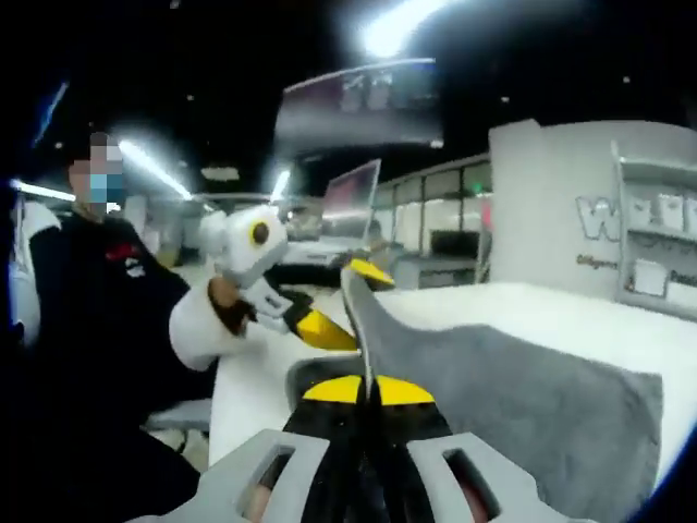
1. Give me the depth of the towel @ (524, 403).
15.5 cm
2. how far apart the white worktop @ (545, 315) and the towel @ (524, 403)
42.4 cm
3. I need to know if pixel (291, 262) is closer than 17 cm to the camera.
no
4. what is distance of the white worktop @ (545, 315) to the camera
44.7 cm
5. Which of these two is further from the camera: pixel (399, 104), pixel (422, 258)?
pixel (422, 258)
6. Find the depth of pixel (527, 295).
68.1 cm
7. depth check: pixel (488, 235) vs pixel (413, 82), which is farther
pixel (488, 235)
